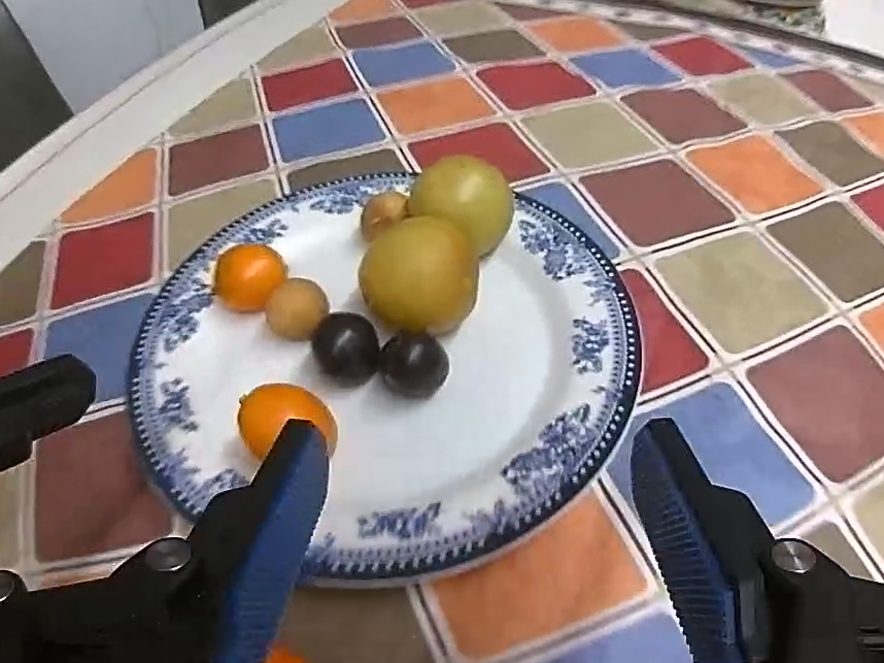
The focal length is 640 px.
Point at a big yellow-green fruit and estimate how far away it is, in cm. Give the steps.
Position in the image: (461, 190)
Endpoints: (423, 172), (509, 226)
Apparent size = √((509 - 423)² + (226 - 172)²) = 102 px
Actual size ≈ 4.6 cm
Distance from the camera = focal length · actual size / apparent size = 640 · 4.6 / 102 = 28.9 cm
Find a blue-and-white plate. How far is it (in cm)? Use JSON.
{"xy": [438, 484], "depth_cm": 21.4}
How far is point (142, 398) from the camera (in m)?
0.23
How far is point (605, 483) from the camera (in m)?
0.22
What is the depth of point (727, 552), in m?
0.08
